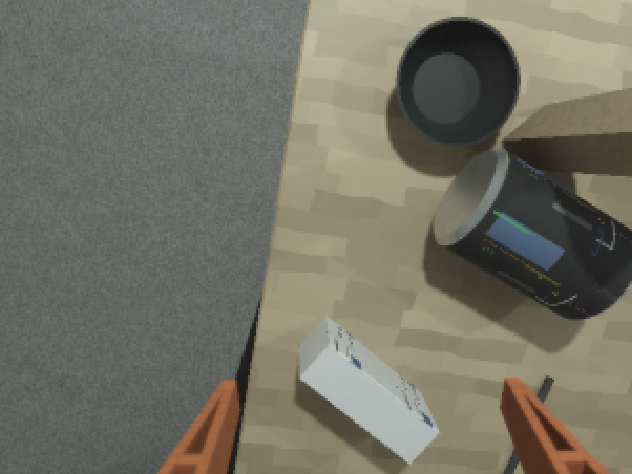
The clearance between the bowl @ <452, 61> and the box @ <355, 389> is 14.5 centimeters.
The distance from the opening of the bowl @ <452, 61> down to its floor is 2.5 centimeters.
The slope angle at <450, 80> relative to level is 0 deg.
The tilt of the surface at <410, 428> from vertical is 89 deg.
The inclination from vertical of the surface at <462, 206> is 1 deg.
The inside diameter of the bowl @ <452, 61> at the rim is 7.7 centimeters.
